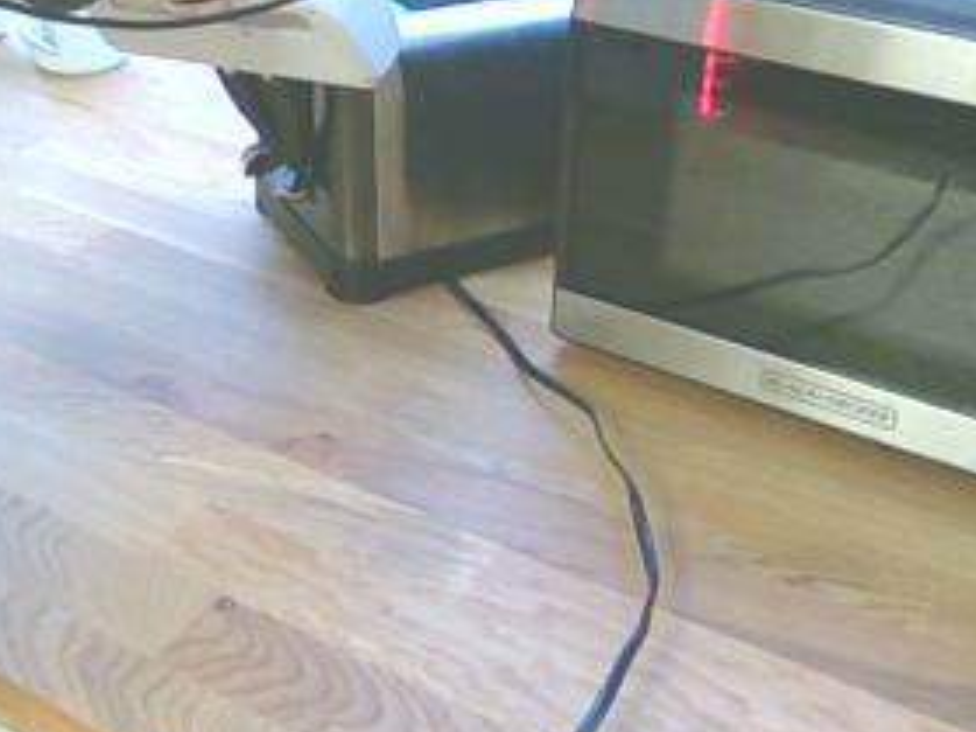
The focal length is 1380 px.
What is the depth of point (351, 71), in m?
0.739
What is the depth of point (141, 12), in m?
0.784
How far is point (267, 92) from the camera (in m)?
0.806
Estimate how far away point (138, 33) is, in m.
0.802
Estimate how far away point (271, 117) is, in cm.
82.5
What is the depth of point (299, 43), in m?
0.741
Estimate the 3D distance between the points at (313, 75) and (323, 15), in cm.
6.2
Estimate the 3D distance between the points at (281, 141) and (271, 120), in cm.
1.9
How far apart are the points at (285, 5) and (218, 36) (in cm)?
7.9
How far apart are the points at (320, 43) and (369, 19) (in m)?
0.032
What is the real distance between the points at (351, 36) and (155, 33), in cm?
14.5
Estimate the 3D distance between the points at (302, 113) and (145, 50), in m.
0.099
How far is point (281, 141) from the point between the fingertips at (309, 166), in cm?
3.5
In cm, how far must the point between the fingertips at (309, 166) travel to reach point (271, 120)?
5.3
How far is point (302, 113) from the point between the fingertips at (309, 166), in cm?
5.3
